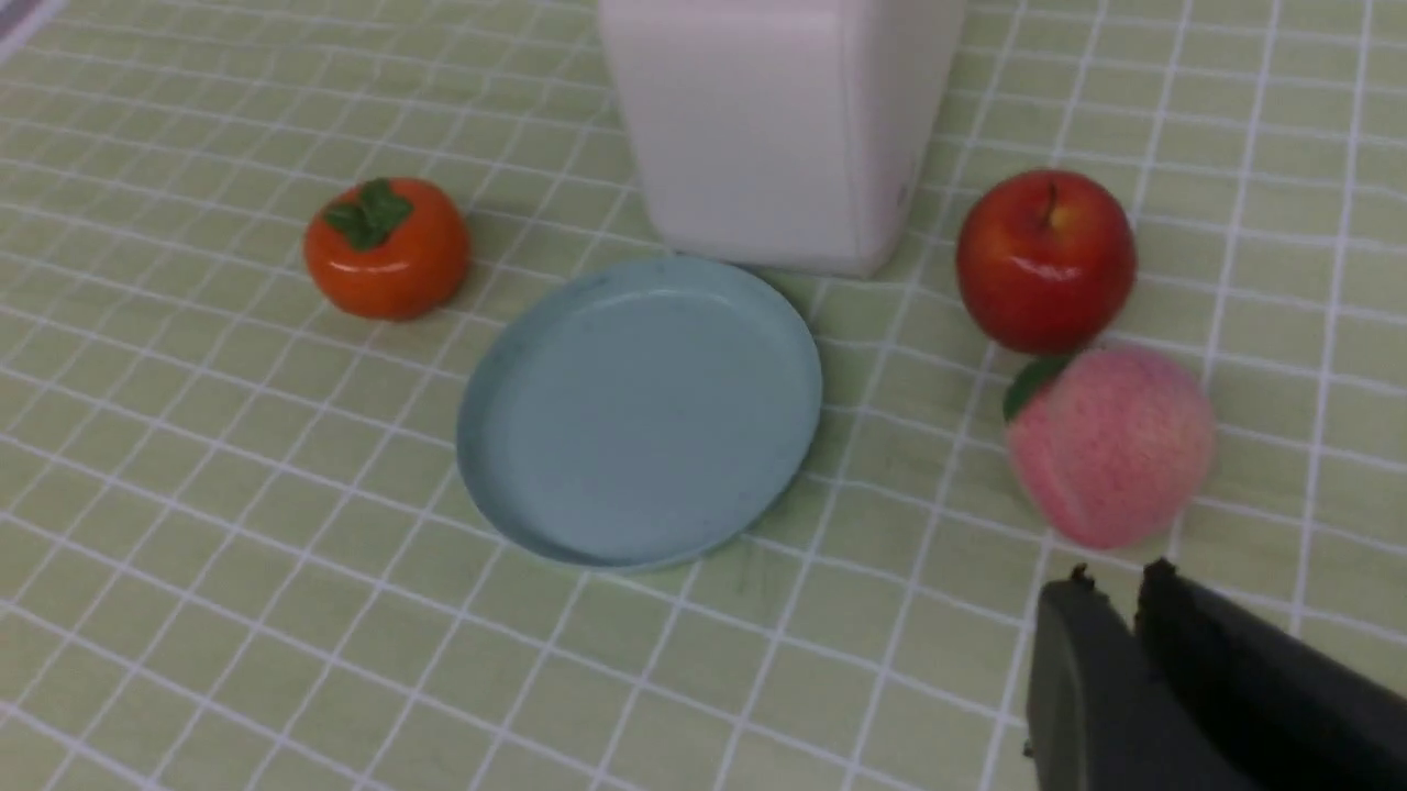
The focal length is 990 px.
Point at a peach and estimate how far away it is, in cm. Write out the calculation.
Pixel: (1111, 421)
Opposite edges: (1095, 350), (1131, 544)
Apparent span = √((1131 − 1095)² + (544 − 350)²) = 197 px
True span ≈ 8.0 cm
Distance from the camera = focal length × true span / apparent span = 990 × 8.0 / 197 = 40.2 cm
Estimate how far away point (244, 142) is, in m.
0.737
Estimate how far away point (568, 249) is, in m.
0.601
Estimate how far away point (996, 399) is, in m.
0.479
